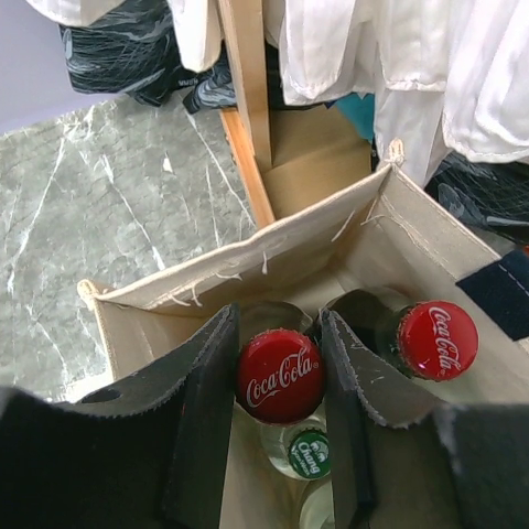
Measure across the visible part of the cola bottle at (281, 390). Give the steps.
Actual size: about 2.5 cm
Opposite edges: (236, 394), (324, 388)
Size in the image = sqrt((324 - 236)^2 + (394 - 388)^2) = 88 px
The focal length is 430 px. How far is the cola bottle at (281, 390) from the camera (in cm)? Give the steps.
Depth = focal length * actual size / size in the image = 430 * 2.5 / 88 = 12.2 cm
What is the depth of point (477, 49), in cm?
15.9
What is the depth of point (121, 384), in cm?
8.3
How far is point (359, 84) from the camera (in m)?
0.30
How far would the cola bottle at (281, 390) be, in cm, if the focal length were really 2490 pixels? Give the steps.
Depth = focal length * actual size / size in the image = 2490 * 2.5 / 88 = 70.7 cm
